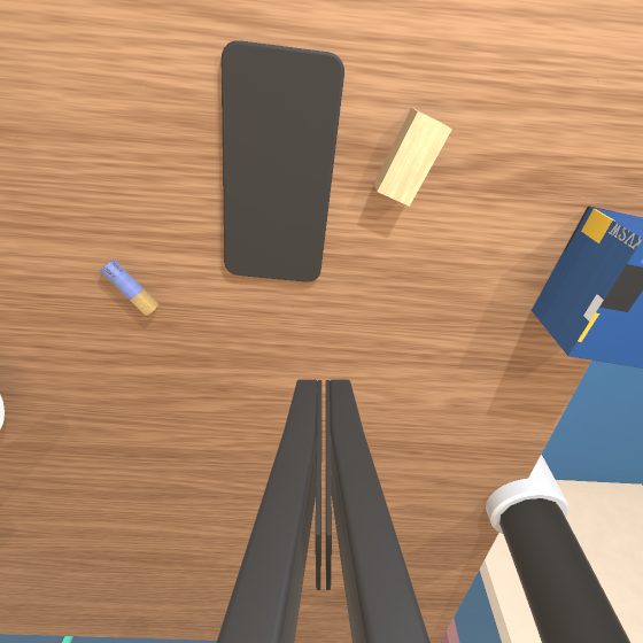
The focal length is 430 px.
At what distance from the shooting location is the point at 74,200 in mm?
320

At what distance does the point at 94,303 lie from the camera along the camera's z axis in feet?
1.21

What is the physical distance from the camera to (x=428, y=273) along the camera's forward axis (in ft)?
1.16

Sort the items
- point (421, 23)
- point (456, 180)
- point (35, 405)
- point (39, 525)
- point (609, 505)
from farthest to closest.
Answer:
point (609, 505)
point (39, 525)
point (35, 405)
point (456, 180)
point (421, 23)

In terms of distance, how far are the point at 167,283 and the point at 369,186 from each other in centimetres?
18.2

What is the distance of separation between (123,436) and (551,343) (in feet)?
1.44

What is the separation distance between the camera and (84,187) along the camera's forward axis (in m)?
0.32

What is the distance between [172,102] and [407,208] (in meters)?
0.18

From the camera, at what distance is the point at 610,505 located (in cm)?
188.5

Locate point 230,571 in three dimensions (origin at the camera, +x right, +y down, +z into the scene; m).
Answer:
(-0.128, 0.351, 0.604)

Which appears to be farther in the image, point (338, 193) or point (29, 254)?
point (29, 254)

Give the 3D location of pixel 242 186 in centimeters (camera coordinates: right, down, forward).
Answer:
(-5.6, -9.6, 30.7)

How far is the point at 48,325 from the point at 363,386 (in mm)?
291

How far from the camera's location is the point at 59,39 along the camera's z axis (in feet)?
0.87

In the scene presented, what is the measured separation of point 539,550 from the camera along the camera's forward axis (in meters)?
0.44

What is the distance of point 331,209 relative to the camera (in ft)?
1.07

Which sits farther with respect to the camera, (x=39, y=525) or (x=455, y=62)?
(x=39, y=525)
